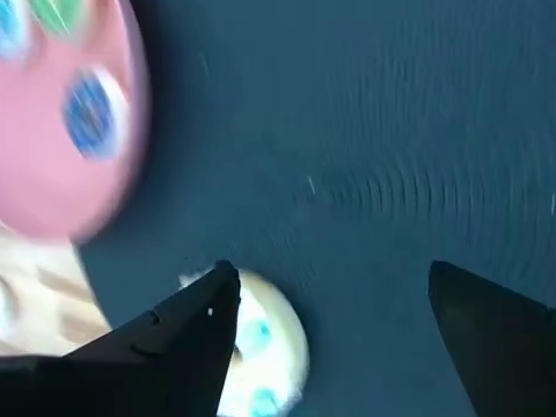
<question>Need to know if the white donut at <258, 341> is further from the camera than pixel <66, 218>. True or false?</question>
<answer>false</answer>
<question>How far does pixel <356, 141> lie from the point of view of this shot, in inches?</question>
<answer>7.0 inches</answer>
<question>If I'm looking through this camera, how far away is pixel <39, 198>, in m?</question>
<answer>0.273 metres</answer>
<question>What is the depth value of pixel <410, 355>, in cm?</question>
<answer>18.6 centimetres</answer>
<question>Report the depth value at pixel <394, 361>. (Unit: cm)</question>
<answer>19.1 centimetres</answer>
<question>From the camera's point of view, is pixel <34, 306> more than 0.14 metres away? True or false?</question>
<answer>true</answer>
